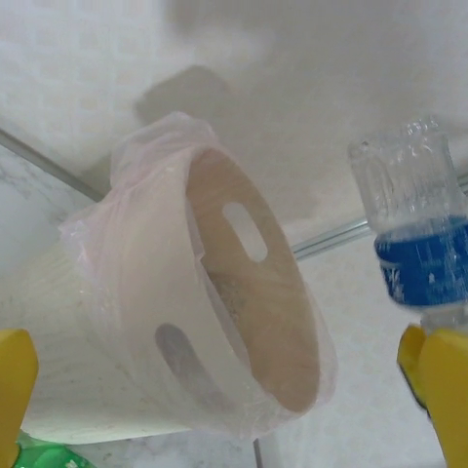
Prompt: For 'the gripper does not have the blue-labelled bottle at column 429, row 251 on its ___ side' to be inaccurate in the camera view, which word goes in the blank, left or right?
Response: right

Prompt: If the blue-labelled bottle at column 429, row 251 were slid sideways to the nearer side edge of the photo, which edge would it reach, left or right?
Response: right

